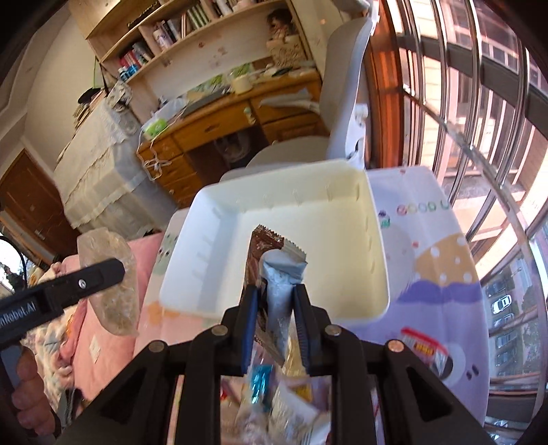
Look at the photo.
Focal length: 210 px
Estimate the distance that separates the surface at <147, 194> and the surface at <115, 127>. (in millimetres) Roughly 572 mm.
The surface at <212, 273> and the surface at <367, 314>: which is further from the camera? The surface at <212, 273> is further away.
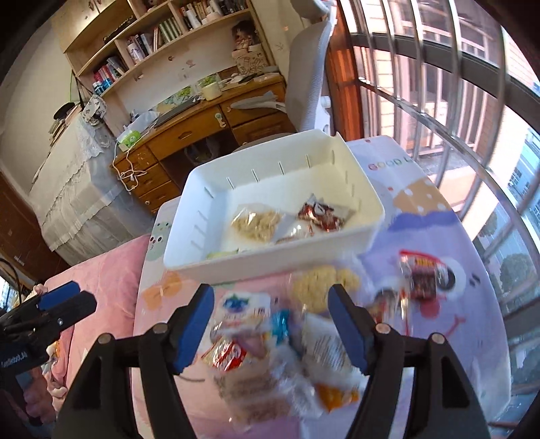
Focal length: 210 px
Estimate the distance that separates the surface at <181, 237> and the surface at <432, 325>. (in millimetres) Roughly 415 mm.
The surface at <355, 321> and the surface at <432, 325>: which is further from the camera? The surface at <432, 325> is further away.
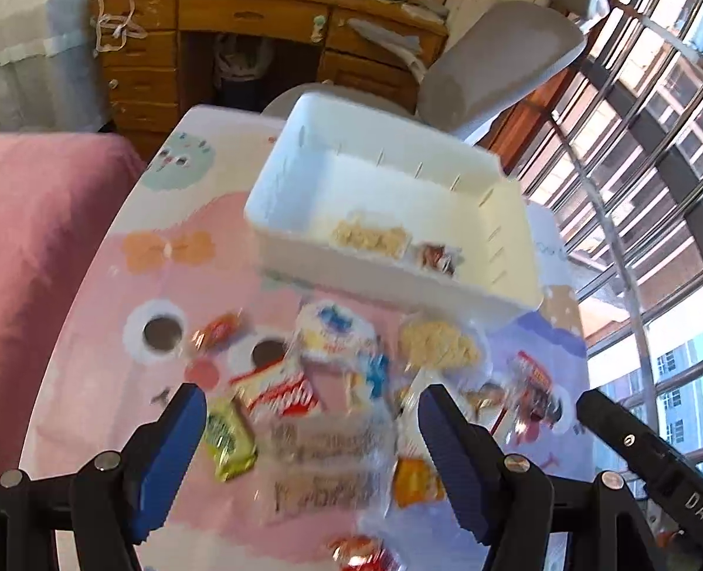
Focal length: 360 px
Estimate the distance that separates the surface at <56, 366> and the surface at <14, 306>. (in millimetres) Roughly 278 mm.
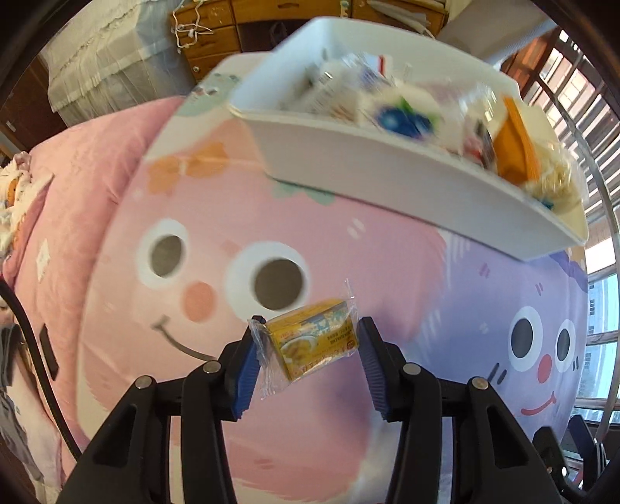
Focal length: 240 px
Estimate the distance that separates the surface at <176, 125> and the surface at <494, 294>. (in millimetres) Roughly 407 mm.
